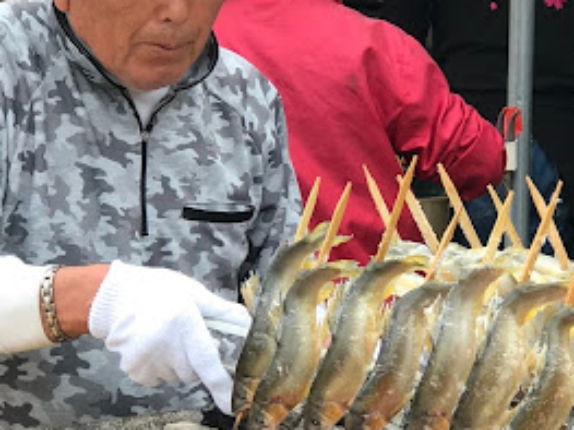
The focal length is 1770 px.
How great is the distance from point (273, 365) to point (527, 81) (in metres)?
2.31

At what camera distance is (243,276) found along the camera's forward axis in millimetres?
2978

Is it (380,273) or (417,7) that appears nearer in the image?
(380,273)

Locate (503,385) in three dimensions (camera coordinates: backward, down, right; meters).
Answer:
(-2.09, 0.20, 0.26)

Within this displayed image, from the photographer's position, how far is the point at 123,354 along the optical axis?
2341mm

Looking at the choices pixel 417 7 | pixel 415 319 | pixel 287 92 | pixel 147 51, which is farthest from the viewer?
pixel 417 7

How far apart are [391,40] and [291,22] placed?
0.83 feet

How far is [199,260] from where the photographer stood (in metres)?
2.83

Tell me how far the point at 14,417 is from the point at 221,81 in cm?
63

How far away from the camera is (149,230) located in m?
2.78

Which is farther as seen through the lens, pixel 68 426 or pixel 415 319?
pixel 68 426

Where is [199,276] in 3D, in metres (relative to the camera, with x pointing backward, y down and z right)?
(-2.83, 0.10, -0.14)

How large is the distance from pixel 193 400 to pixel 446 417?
2.64ft

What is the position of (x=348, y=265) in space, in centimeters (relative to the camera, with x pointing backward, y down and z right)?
(-242, 7, 8)

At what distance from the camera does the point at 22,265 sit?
246cm

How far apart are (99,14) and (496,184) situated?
2.13m

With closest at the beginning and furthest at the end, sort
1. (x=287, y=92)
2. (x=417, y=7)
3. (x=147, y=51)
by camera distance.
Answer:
(x=147, y=51)
(x=287, y=92)
(x=417, y=7)

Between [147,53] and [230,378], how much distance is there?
0.52 m

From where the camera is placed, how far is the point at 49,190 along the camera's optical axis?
271 cm

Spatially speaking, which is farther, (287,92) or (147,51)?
(287,92)

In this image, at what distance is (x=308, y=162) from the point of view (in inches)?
159

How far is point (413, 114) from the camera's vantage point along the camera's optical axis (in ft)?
13.5

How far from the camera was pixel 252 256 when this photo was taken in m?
2.99
